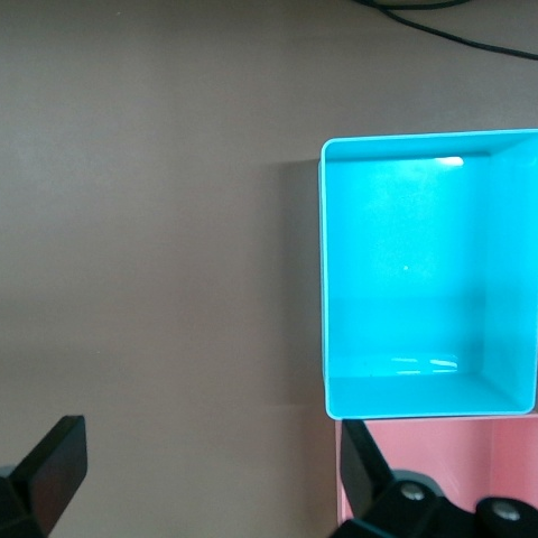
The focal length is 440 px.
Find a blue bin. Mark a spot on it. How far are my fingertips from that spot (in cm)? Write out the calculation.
Where the fingertips would meet: at (217, 428), depth ≈ 16.4 cm
Blue bin: at (434, 218), depth ≈ 56.5 cm
Forward = object depth - fingertip depth = 56.5 - 16.4 = 40.1 cm
Right of the fingertips ≈ 25.7 cm
Down from the fingertips ≈ -12.9 cm
Distance = sqrt(forward^2 + right^2 + down^2) = sqrt(40.1^2 + 25.7^2 + (-12.9)^2) = 49.3 cm
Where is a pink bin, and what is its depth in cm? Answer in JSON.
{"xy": [475, 456], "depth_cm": 60.7}
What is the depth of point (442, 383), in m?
0.565
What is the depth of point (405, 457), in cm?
61.1
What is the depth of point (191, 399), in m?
0.613
